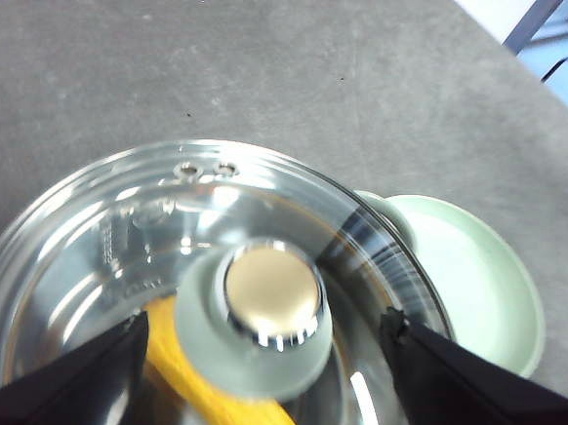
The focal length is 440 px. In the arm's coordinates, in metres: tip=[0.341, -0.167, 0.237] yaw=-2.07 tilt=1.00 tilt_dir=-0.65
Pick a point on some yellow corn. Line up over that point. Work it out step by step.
Yellow corn: pixel (230, 410)
Spot straight below the gripper: (232, 384)
Gap right in the picture ≈ 0.012 m
Gap up in the picture ≈ 0.010 m (measured parallel to the ground, though from here the point appears below the landing spot)
Picture right, in the arm's axes = (cos(yaw), sin(yaw)) = (cos(-2.07), sin(-2.07)) = (-0.479, -0.878)
Picture up, in the arm's axes = (-sin(yaw), cos(yaw)) = (0.878, -0.479)
Move = gap right × picture right + gap up × picture up = 0.012 × (-0.479, -0.878) + 0.010 × (0.878, -0.479) = (0.003, -0.015) m
Target = tip + move = (0.341, -0.167) + (0.003, -0.015) = (0.344, -0.182) m
Distance to move = √(0.003² + (-0.015)²) = 0.015 m
Lined up before moving (within 0.02 m)? 0.015 < 0.02, so yes
